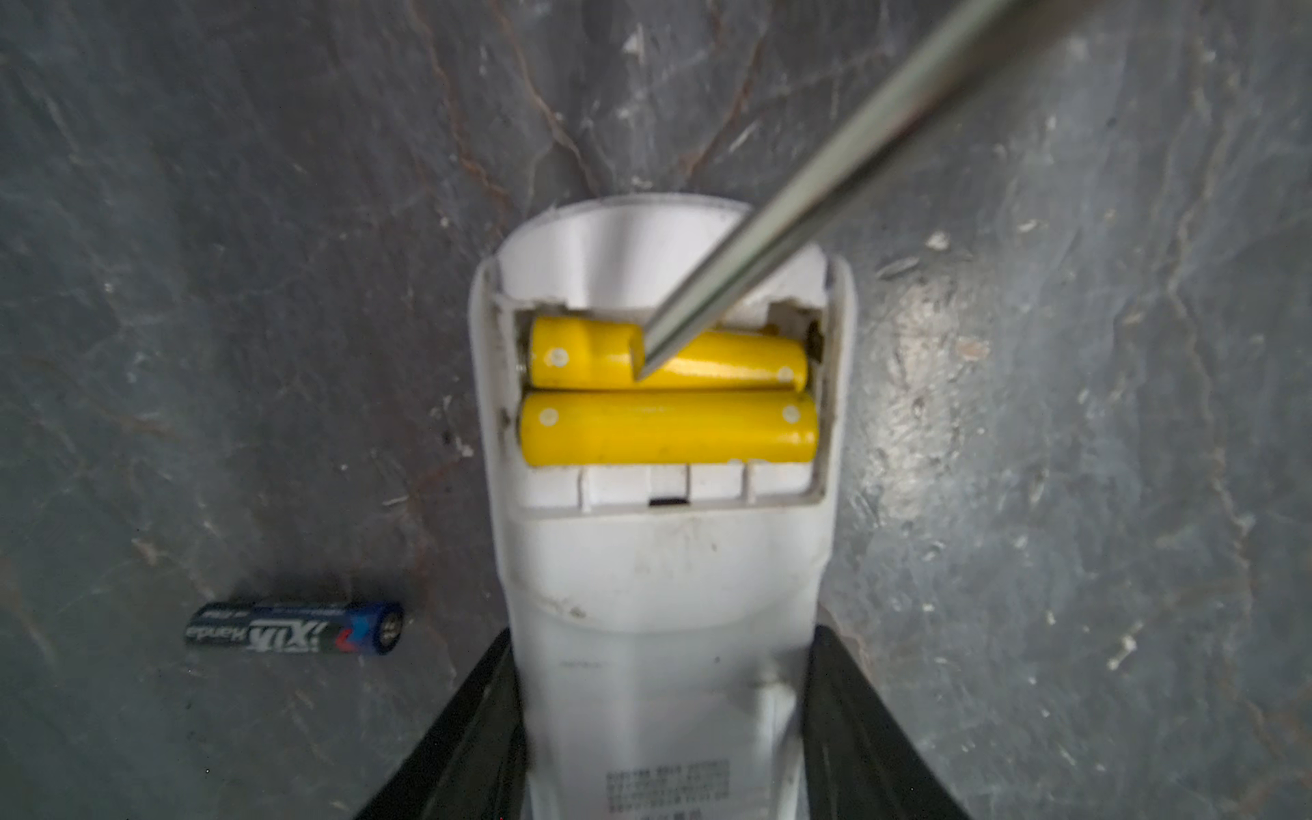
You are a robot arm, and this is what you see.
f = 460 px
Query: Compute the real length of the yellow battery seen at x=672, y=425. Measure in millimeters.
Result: about 45mm
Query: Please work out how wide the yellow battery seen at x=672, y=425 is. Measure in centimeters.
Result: about 1cm
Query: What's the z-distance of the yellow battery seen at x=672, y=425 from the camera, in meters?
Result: about 0.07m
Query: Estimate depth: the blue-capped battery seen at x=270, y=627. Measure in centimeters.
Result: about 10cm
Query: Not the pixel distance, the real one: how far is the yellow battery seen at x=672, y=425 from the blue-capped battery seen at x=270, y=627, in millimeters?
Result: about 98mm
